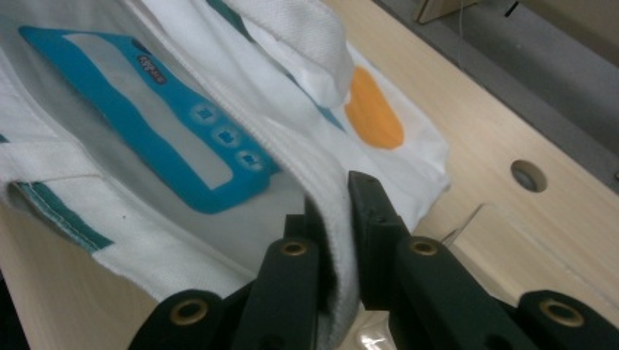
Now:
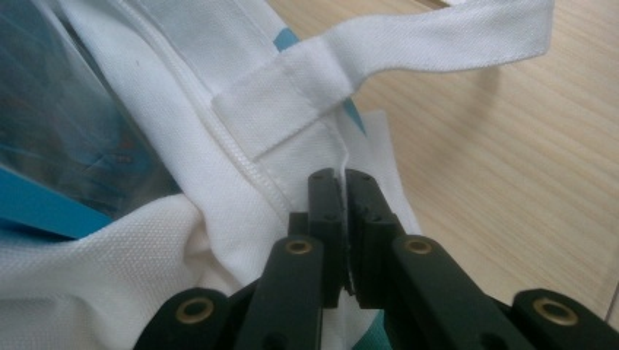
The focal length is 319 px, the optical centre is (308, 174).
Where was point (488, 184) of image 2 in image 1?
hidden
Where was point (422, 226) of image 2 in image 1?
[339, 234]
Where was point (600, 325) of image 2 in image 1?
on the gripper
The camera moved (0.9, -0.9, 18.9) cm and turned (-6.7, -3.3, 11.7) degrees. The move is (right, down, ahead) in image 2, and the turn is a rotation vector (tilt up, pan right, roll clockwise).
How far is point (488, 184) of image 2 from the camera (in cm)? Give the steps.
Match in image 1: hidden, so can't triangulate
Depth by eye ≈ 14.5 cm
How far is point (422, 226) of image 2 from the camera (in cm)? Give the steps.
Match in image 1: (339, 234)
Lens distortion: small
With the camera's turn undone = (339, 234) rotated by (6.7, 3.3, -11.7) degrees = (365, 187)
Disparity in x = 365 − 422 = -57 px
Pixels from centre = 365 − 308 = 57 px
Depth = (focal length × move right − pixels from centre × move ahead) ÷ disparity = (319 × 0.9 − 57 × 18.9) ÷ (-57) = (287.1 − 1077.3) ÷ (-57) = -790.2 ÷ (-57) = 13.9 cm
